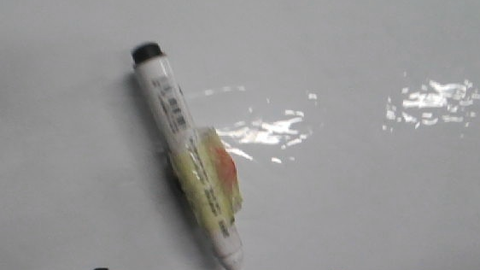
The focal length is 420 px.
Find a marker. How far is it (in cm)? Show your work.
Position in the image: (204, 167)
Edges: (145, 44), (242, 247)
Apparent size = sqrt((242 - 145)^2 + (247 - 44)^2) = 225 px
True size: about 10.9 cm
Distance = focal length * true size / apparent size = 420 * 10.9 / 225 = 20.3 cm
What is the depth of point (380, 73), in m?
0.230
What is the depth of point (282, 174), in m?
0.228
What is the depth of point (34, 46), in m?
0.199
